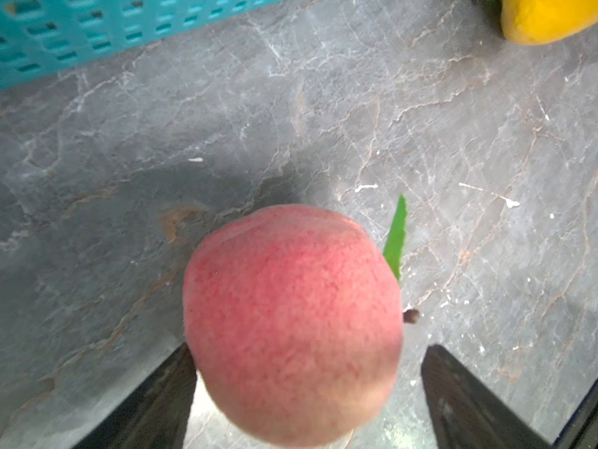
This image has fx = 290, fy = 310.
Relative to the gripper, how far over to the left or right is the teal basket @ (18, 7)?
In the left-right direction, the teal basket is displaced from the claw by 7 centimeters to the left.
up or down in the picture so the gripper points at the teal basket
For pointing at the teal basket, the required shift in the wrist image is up.
Tell me the distance from the viewpoint to the teal basket.
From the viewpoint of this photo, the teal basket is 7 centimeters away.
